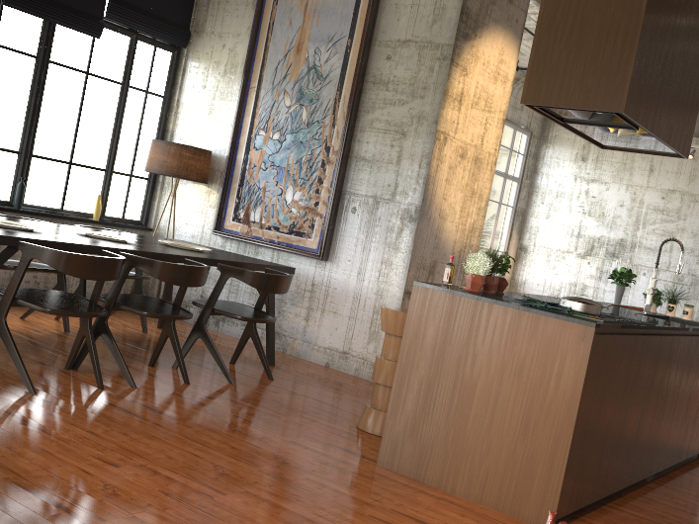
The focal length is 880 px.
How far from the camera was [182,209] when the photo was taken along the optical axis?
10715 mm

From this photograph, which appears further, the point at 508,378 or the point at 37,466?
the point at 508,378

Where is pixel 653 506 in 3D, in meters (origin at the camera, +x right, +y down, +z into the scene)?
(2.15, 1.73, 6.30)

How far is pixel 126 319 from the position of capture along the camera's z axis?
32.0 feet

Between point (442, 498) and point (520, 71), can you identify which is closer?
point (442, 498)

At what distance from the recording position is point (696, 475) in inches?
303

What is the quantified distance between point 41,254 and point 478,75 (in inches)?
206

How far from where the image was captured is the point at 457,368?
18.5 ft

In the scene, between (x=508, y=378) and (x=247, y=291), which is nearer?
(x=508, y=378)

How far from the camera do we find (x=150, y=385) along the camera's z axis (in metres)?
6.86

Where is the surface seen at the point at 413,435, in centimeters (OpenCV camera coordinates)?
(42, 113, 576)

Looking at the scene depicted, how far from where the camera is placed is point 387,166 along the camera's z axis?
9.13 metres

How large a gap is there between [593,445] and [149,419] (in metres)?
2.89

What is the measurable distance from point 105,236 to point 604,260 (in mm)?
13649

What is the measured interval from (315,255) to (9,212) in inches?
130

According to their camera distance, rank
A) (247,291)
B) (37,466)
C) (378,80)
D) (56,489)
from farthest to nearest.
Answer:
(247,291) → (378,80) → (37,466) → (56,489)

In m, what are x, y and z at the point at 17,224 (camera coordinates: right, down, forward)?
(-2.70, -0.30, 7.06)

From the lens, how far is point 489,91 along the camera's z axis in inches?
379

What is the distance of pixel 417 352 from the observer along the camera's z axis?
228 inches

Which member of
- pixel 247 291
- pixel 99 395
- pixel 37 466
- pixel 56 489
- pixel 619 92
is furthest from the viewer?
pixel 247 291

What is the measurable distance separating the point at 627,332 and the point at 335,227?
13.6 ft

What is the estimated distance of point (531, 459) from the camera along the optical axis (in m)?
5.31

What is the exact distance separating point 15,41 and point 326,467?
19.6 ft
